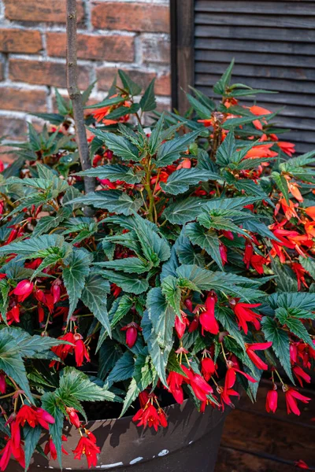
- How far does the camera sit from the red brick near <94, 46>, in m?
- 2.328 m
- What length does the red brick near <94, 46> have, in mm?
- 210 mm
